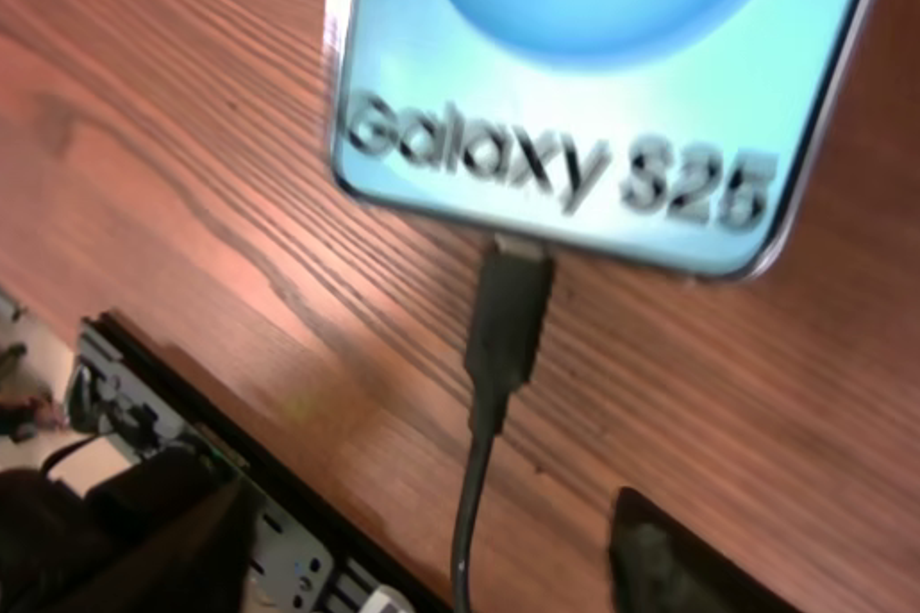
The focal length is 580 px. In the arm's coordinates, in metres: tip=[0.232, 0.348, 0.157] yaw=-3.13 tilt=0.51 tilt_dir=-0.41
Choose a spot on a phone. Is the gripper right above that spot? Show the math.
Phone: at (577, 113)
Going straight down, the gripper lands at: (616, 304)
Gap right in the picture ≈ 0.017 m (measured parallel to the ground, though from here the point appears left of the landing spot)
Gap up in the picture ≈ 0.063 m
Picture right, in the arm's axes = (cos(yaw), sin(yaw)) = (cos(-3.13), sin(-3.13)) = (-1.000, -0.012)
Picture up, in the arm's axes = (-sin(yaw), cos(yaw)) = (0.012, -1.000)
Move = gap right · picture right + gap up · picture up = 0.017 · (-1.000, -0.012) + 0.063 · (0.012, -1.000) = (-0.016, -0.063) m
New position = tip + move = (0.232, 0.348) + (-0.016, -0.063) = (0.216, 0.285) m
Length of the move = √((-0.016)² + (-0.063)²) = 0.065 m
Lined up (within 0.02 m)? 0.065 ≥ 0.02, so no
